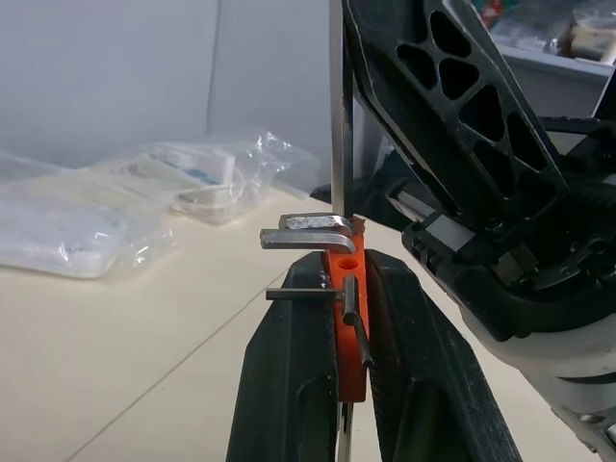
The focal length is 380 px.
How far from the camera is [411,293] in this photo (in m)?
0.074

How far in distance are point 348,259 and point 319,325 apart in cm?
2.2

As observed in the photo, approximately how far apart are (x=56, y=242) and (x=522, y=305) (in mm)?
421

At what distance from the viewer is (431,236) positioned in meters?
0.109

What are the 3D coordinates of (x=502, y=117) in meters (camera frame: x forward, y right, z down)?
(0.077, 0.039, -0.023)

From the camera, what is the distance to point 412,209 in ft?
0.406

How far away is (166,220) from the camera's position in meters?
0.518

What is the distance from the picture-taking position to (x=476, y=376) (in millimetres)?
61

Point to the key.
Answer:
[336,107]

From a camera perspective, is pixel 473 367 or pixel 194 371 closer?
pixel 473 367

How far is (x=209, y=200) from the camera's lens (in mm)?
566

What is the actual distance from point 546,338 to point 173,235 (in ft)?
1.479

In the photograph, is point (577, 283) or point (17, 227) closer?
point (577, 283)

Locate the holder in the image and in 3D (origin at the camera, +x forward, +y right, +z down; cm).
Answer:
(347, 345), at (7.0, 0.7, 2.1)

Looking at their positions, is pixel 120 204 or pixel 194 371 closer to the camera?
pixel 194 371

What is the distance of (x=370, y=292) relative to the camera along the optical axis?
3.15 inches

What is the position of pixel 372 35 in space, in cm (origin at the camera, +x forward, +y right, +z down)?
(6.8, 1.1, -3.6)

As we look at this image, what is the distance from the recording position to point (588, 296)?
0.095m

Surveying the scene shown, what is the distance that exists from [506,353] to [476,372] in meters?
0.064
